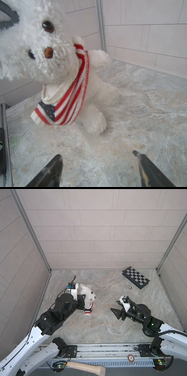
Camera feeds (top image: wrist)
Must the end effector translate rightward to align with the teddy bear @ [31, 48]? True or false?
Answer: false
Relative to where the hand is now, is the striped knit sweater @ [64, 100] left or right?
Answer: left
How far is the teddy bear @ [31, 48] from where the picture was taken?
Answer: 6.0 inches
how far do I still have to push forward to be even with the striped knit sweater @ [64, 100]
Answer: 4.6 inches
